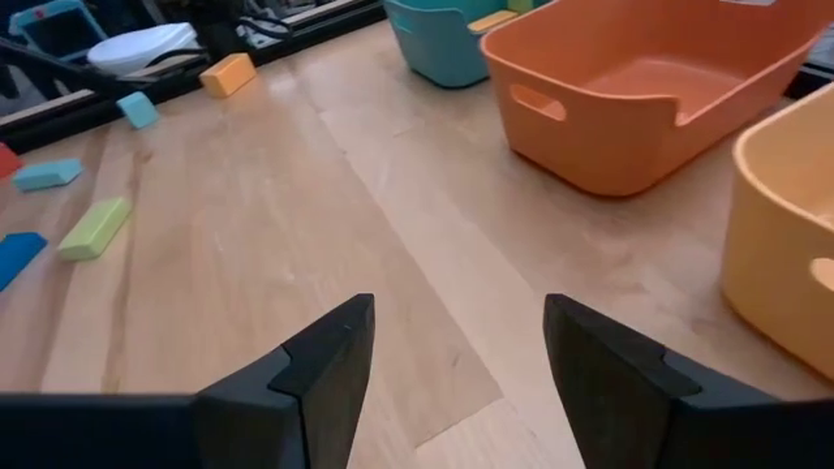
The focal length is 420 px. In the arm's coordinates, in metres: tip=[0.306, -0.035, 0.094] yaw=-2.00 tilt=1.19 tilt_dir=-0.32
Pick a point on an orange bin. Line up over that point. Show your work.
Orange bin: pixel (632, 78)
Spot straight below the gripper: (507, 454)
Error right in the image: about 0.151 m
Error up in the image: about 0.291 m
Image right, in the arm's axes = (cos(yaw), sin(yaw)) = (cos(-2.00), sin(-2.00)) = (-0.416, -0.909)
Image up, in the arm's axes = (-sin(yaw), cos(yaw)) = (0.909, -0.416)
Move = error right * image right + error up * image up = 0.151 * (-0.416, -0.909) + 0.291 * (0.909, -0.416) = (0.202, -0.258) m
Target = tip + move = (0.306, -0.035) + (0.202, -0.258) = (0.508, -0.293) m
Length of the move = sqrt(0.202^2 + (-0.258)^2) = 0.328 m
Lined up before moving (within 0.02 m)? 0.328 >= 0.02, so no
